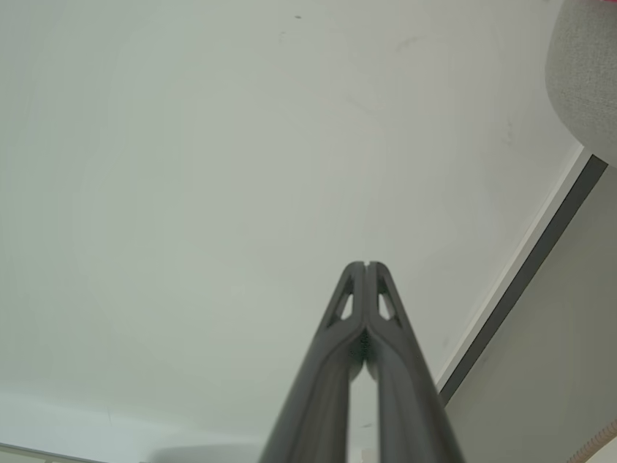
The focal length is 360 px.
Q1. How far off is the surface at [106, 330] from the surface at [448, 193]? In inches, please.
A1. Approximately 31 inches.

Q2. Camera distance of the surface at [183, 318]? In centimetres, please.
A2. Roughly 82 centimetres from the viewpoint.

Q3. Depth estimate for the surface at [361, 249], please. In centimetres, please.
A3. Its depth is about 70 centimetres.

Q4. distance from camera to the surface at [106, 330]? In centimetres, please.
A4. I'd estimate 85 centimetres.

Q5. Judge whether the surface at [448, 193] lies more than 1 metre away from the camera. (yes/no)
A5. no

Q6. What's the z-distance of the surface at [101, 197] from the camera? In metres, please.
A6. Around 0.70 metres.

